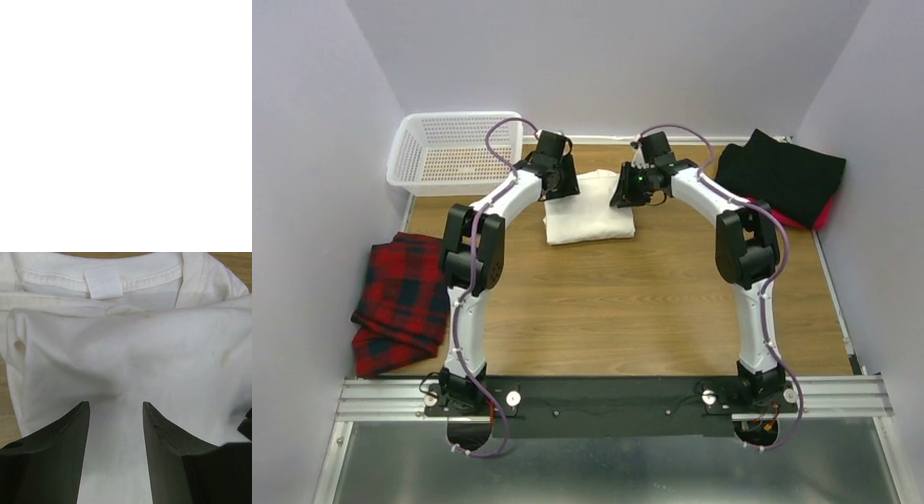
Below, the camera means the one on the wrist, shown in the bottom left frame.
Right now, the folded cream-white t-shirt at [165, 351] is 5.7 centimetres from the gripper tips.
